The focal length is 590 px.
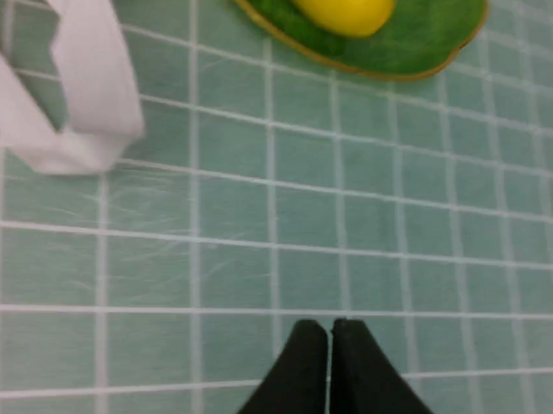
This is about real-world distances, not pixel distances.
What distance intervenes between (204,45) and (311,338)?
0.909 feet

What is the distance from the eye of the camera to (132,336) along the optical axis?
30.8 cm

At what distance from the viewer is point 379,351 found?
9.7 centimetres

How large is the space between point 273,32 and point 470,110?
16.8 centimetres

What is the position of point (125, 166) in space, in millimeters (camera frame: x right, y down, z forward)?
(-80, -21, 322)

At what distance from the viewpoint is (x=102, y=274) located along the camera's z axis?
0.307 meters

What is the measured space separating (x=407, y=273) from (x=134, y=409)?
0.185 metres

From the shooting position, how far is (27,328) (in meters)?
0.290

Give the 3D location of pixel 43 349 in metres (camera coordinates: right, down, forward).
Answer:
(-0.111, 0.068, 0.291)

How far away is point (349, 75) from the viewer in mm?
392

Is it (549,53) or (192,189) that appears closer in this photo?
(192,189)

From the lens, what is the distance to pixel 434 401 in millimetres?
372

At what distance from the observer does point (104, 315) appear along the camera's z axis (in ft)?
0.998

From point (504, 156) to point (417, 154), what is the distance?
8.3cm

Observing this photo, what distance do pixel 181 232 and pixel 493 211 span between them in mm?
231

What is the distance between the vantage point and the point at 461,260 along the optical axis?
40.2 cm

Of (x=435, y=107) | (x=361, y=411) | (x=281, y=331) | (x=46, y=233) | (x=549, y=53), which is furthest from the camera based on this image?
(x=549, y=53)

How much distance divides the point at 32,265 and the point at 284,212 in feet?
0.454

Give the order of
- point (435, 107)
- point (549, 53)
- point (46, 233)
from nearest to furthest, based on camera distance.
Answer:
point (46, 233) < point (435, 107) < point (549, 53)

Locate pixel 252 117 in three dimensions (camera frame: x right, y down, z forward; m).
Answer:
(-0.014, -0.054, 0.358)

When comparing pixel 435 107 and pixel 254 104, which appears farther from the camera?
pixel 435 107

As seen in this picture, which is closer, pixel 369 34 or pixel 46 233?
pixel 46 233

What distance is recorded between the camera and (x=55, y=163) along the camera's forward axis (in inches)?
11.98
